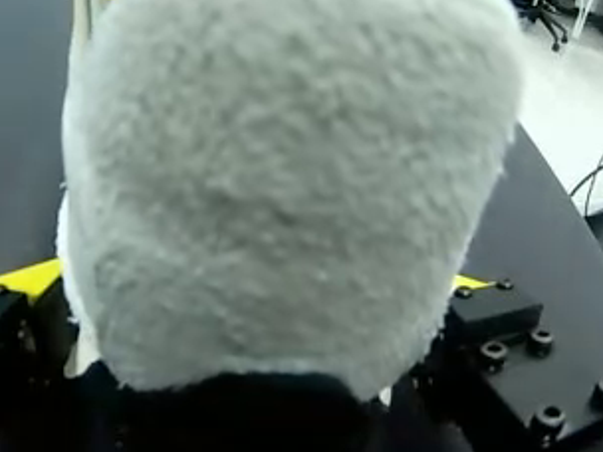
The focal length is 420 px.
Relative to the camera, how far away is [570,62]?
8.166 ft

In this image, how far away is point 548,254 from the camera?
6.76 inches

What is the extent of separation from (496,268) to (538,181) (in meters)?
0.079

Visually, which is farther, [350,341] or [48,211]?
[48,211]

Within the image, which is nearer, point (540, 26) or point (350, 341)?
point (350, 341)

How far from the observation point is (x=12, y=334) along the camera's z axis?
0.209ft

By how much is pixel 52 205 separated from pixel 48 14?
0.186 metres

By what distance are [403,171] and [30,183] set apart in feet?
0.491

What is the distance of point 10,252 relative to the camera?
0.397 feet

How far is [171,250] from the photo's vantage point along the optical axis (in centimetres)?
5.2

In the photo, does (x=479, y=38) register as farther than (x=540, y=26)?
No

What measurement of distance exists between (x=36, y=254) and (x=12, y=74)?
0.128 metres

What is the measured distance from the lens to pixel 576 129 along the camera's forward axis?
1.854 meters

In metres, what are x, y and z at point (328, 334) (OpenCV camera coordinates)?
(0.004, 0.016, 0.059)

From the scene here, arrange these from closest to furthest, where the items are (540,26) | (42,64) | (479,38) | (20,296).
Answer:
1. (479,38)
2. (20,296)
3. (42,64)
4. (540,26)

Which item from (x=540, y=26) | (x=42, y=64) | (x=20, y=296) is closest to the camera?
(x=20, y=296)

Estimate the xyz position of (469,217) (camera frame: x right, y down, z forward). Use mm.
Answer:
(24, 0, 57)

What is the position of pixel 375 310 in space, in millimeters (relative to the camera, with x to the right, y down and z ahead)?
(11, 12, 59)

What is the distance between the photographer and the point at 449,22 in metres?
0.042

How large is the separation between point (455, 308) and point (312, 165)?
0.048 meters

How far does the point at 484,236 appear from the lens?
17.2cm

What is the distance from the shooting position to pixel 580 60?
8.427ft

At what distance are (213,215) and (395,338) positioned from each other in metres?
0.035
